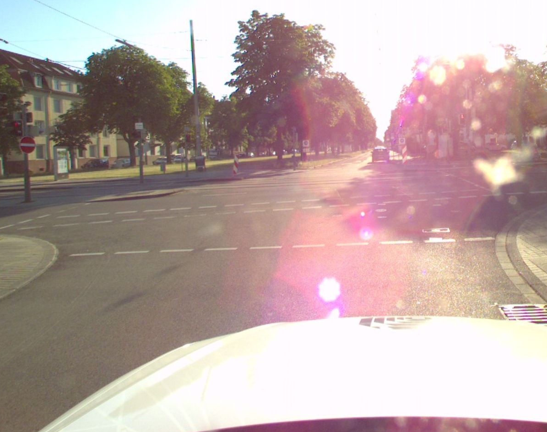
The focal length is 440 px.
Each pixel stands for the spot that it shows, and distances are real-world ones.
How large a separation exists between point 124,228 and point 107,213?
3.15m

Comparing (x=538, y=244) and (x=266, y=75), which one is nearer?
(x=538, y=244)

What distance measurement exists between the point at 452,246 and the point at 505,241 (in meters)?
0.94

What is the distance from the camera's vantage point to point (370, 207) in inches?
429

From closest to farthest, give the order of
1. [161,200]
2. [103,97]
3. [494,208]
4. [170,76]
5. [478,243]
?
1. [478,243]
2. [494,208]
3. [161,200]
4. [103,97]
5. [170,76]

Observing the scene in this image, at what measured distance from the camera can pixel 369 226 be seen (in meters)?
8.59

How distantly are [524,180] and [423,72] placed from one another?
32101 millimetres

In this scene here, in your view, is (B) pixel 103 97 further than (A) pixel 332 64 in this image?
Yes

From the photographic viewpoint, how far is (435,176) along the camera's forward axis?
17.8 meters

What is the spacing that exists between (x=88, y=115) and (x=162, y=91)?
9.22 metres

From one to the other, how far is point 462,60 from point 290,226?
31.5 metres

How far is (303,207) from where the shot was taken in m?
11.8

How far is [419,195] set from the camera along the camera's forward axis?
12.2 m

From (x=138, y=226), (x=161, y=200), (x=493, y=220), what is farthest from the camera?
(x=161, y=200)

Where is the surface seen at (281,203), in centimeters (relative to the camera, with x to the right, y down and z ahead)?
(31, -34, 1280)

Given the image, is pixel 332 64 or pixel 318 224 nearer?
pixel 318 224

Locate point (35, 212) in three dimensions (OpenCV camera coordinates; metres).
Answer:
(-6.56, -0.25, 15.21)

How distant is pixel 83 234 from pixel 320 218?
15.4ft

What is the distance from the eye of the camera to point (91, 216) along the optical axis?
13392 mm

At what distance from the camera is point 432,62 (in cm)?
4185

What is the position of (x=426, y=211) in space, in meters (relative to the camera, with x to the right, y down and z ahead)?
(3.47, -0.05, 9.74)

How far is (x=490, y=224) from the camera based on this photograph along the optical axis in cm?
777

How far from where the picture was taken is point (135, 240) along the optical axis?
8870mm
